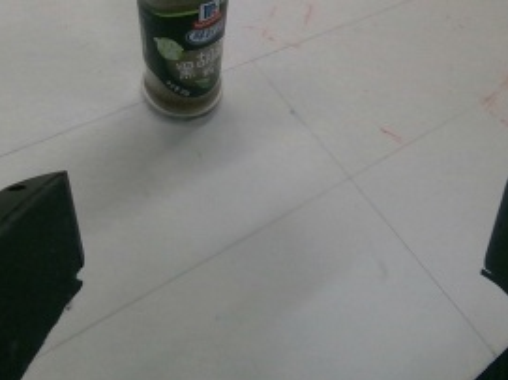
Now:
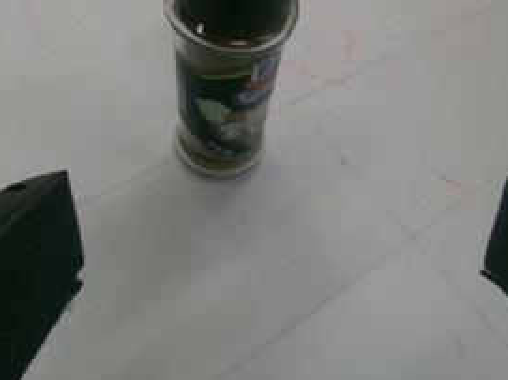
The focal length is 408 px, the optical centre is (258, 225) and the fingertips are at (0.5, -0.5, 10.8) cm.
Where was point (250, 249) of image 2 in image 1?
[203, 180]
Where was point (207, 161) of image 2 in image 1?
[168, 104]
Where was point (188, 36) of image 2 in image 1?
out of view
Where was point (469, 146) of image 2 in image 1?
[408, 106]
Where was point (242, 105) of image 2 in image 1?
[194, 45]
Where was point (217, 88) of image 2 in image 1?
[170, 27]
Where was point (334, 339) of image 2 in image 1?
[272, 257]
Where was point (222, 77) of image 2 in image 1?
[173, 15]
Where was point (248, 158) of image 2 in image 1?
[206, 102]
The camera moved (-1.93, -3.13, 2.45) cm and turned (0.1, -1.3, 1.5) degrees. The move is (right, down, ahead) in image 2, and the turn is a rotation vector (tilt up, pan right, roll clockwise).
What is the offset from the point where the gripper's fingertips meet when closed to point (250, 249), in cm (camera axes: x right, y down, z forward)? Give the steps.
In image 1: (203, 180)
Lens distortion: small
Corrected for the turn = (203, 180) rotated by (-0.1, 1.3, -1.5) degrees = (211, 182)
Parallax in y = 182 − 249 = -67 px
Pixels from centre = 182 − 225 = -43 px
Depth = (focal length × move down − pixels from centre × move ahead) / parallax = (408 × (-3.13) − (-43) × 2.45) / (-67) = (-1277.04 − (-105.35)) / (-67) = -1171.69 / (-67) = 17.5 cm
Right of the camera = (x − centre x) × depth / focal length = (250 − 258) × 17.5 / 408 = -0.3 cm
Down from the camera = (y − centre y) × depth / focal length = (249 − 225) × 17.5 / 408 = 1.0 cm
Offset = (right, down, depth) − fingertips = (-0.3, 1.0, 17.5) − (0.5, -0.5, 10.8) = (-0.8, 1.5, 6.7) cm
Between the fingers? no
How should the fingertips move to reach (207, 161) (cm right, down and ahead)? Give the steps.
In image 1: (168, 104)
Lens distortion: small
Corrected for the turn = (168, 104) rotated by (-0.1, 1.3, -1.5) degrees = (175, 108)
Parallax in y = 108 − 161 = -53 px
Pixels from centre = 108 − 225 = -117 px
Depth = (focal length × move down − pixels from centre × move ahead) / parallax = (408 × (-3.13) − (-117) × 2.45) / (-53) = (-1277.04 − (-286.65)) / (-53) = -990.39 / (-53) = 18.7 cm
Right of the camera = (x − centre x) × depth / focal length = (207 − 258) × 18.7 / 408 = -2.3 cm
Down from the camera = (y − centre y) × depth / focal length = (161 − 225) × 18.7 / 408 = -2.9 cm
Offset = (right, down, depth) − fingertips = (-2.3, -2.9, 18.7) − (0.5, -0.5, 10.8) = (-2.8, -2.4, 7.9) cm
Between the fingers? no
